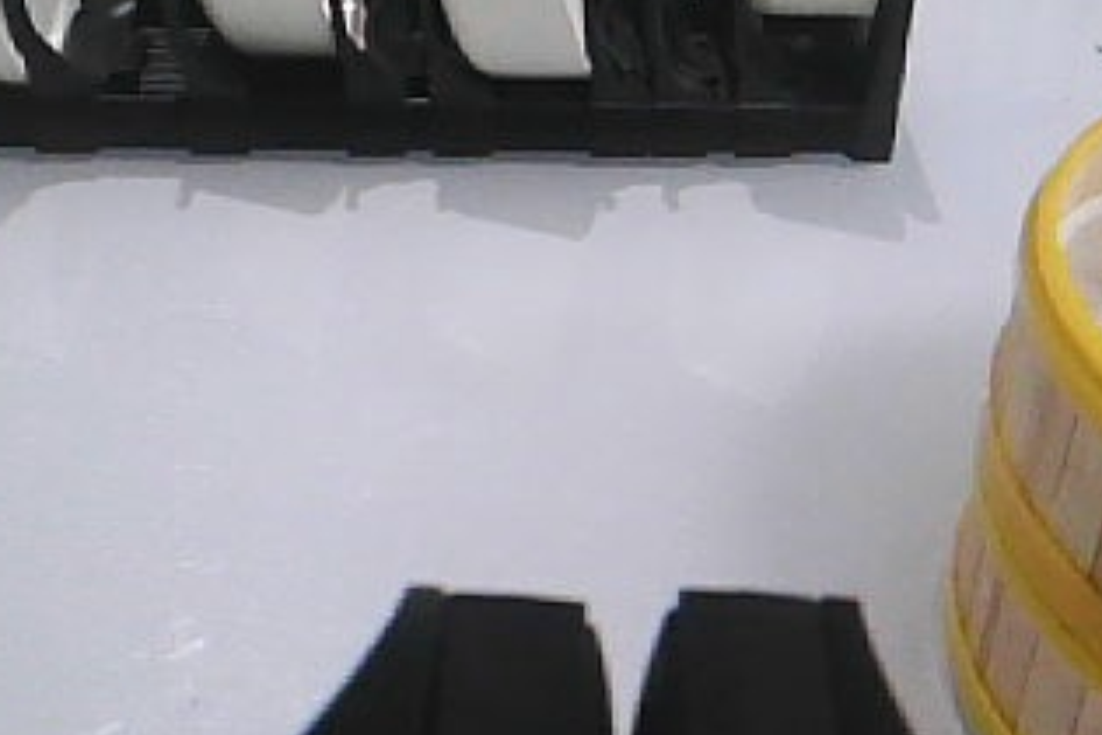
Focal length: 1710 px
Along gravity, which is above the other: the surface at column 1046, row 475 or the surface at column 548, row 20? surface at column 1046, row 475
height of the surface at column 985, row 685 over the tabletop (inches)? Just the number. 0.7
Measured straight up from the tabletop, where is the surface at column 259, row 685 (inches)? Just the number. 0.0
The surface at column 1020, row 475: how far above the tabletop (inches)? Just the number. 3.2
